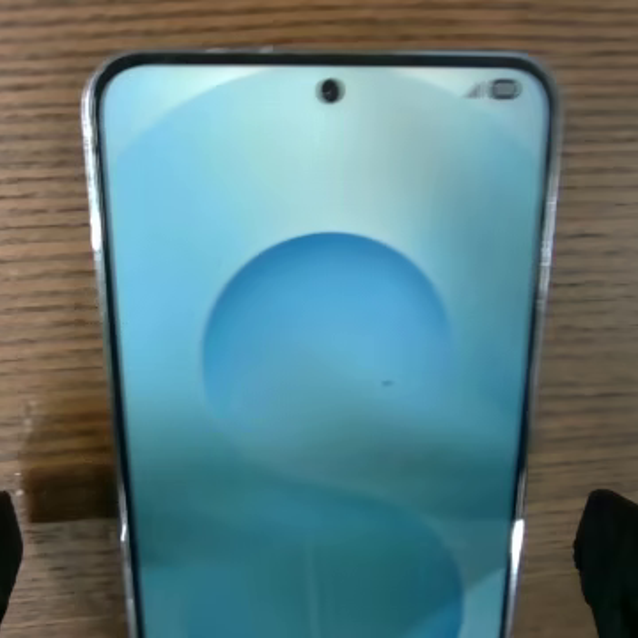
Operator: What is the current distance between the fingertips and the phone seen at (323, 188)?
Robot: Close to 5.5 centimetres.
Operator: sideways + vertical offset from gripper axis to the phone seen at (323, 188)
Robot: Go 0.4 centimetres to the right and 5.2 centimetres up.
